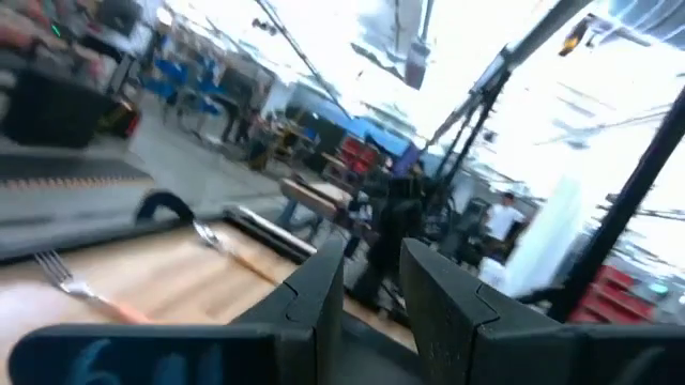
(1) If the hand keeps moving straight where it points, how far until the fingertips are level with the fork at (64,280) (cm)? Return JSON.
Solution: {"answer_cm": 22.7}
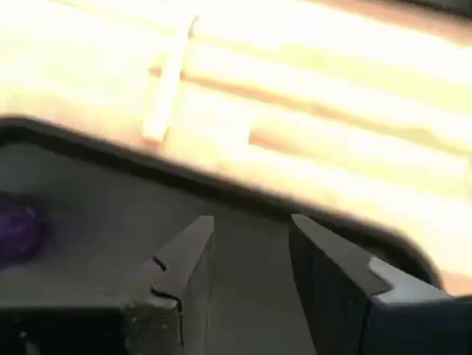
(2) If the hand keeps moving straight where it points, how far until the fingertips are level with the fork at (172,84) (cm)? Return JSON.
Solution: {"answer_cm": 23.5}
